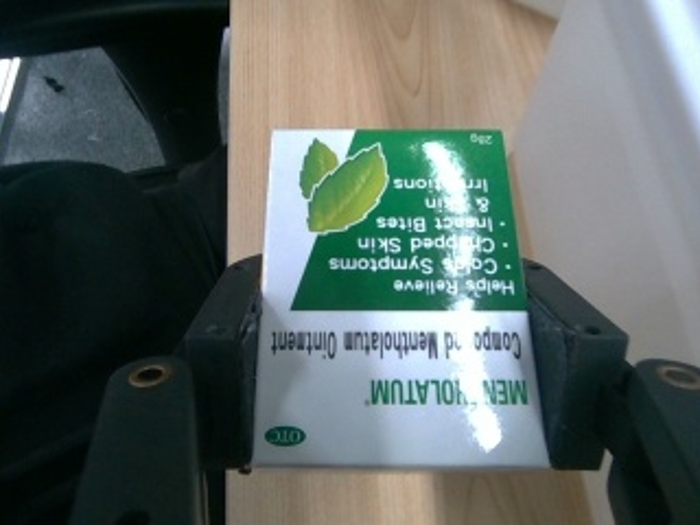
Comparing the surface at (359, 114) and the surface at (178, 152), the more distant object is the surface at (178, 152).
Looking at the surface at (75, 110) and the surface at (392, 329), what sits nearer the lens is the surface at (392, 329).
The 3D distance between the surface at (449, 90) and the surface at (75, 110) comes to 44.2 inches.
